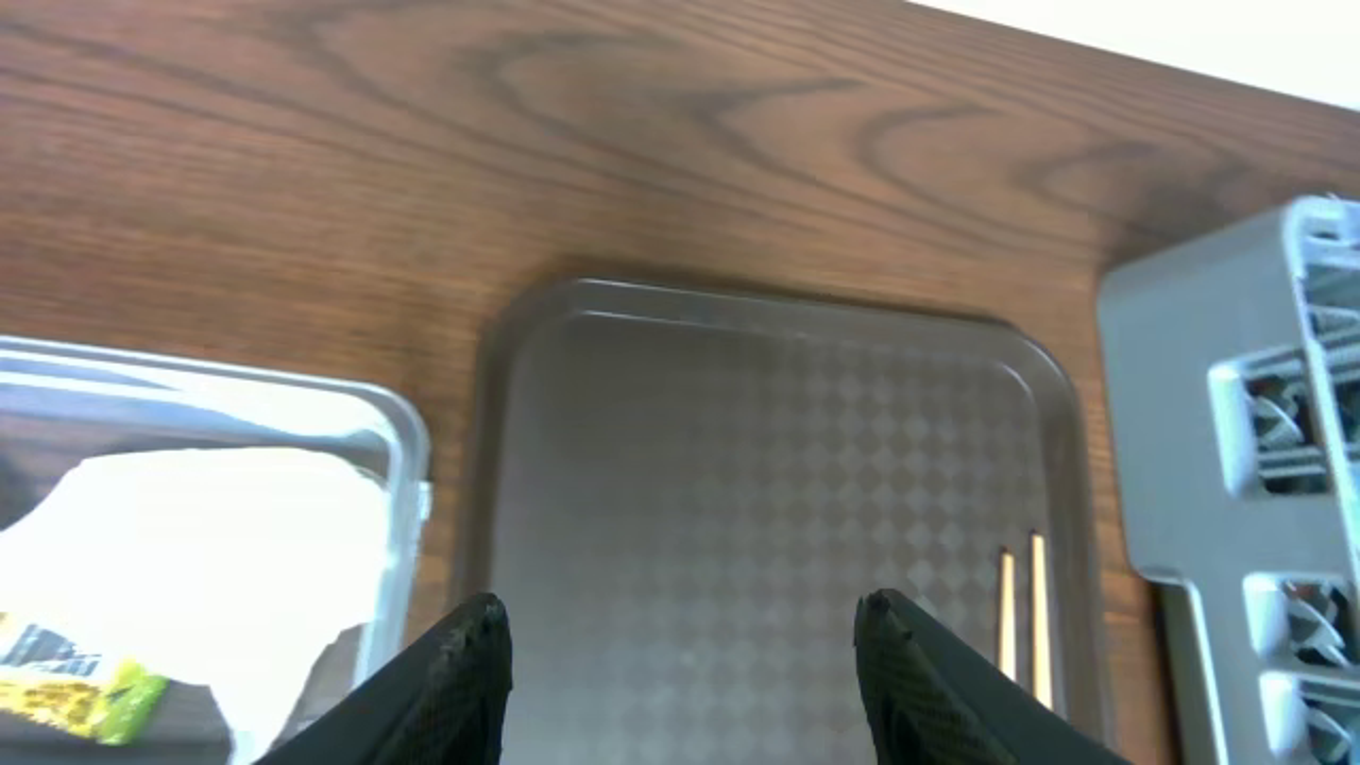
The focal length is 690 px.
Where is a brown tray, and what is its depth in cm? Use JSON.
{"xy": [757, 455], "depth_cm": 32.0}
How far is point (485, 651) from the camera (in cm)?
8.4
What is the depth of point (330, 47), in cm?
32.0
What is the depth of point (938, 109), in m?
0.396
